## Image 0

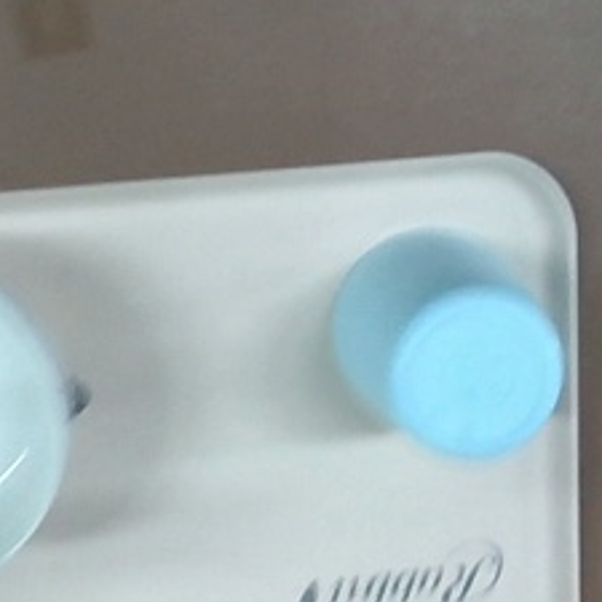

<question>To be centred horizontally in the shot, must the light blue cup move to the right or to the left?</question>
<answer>Left</answer>
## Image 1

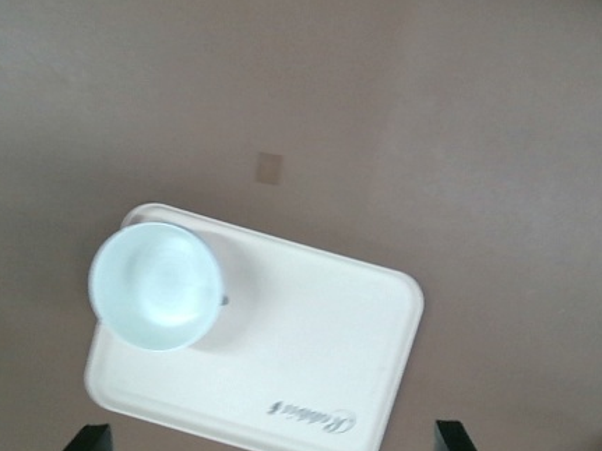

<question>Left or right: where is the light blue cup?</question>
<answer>Left</answer>
